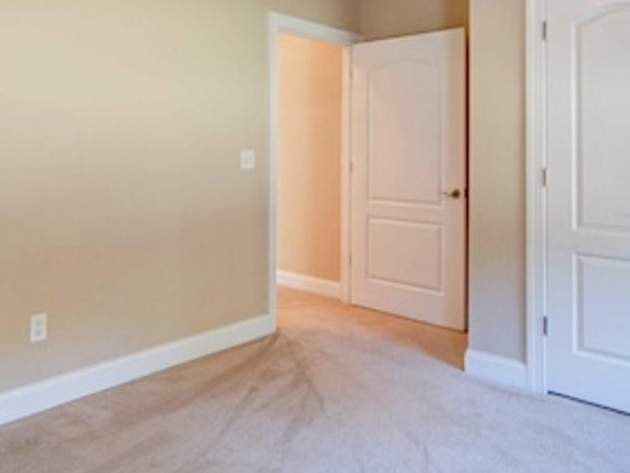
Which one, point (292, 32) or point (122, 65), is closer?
point (122, 65)

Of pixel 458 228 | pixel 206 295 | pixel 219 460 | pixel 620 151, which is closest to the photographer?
pixel 219 460

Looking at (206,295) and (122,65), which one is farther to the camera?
(206,295)

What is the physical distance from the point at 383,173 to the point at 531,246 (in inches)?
60.1

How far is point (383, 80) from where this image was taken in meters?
4.34

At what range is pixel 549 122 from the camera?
303 centimetres

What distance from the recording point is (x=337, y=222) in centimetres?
493

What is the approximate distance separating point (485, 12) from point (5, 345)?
293 centimetres

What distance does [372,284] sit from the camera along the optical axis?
184 inches

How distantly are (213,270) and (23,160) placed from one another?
1.36 metres

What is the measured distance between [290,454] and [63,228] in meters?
1.43

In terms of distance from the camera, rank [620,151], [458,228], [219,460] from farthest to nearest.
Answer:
1. [458,228]
2. [620,151]
3. [219,460]

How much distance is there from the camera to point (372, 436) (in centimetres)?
271

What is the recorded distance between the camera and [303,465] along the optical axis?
2440mm

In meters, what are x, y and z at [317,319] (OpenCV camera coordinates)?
(-0.02, 0.55, 4.41)

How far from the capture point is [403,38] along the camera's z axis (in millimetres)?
4195

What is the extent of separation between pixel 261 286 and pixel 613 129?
2192 millimetres

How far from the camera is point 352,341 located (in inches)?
156

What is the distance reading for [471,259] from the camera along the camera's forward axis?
341cm

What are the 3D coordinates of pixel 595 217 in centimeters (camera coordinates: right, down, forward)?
(132, -13, 299)

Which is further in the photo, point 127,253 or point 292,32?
point 292,32

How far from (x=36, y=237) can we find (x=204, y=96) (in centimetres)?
126

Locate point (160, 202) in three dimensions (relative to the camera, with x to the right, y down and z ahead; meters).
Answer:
(-0.87, -0.21, 3.14)
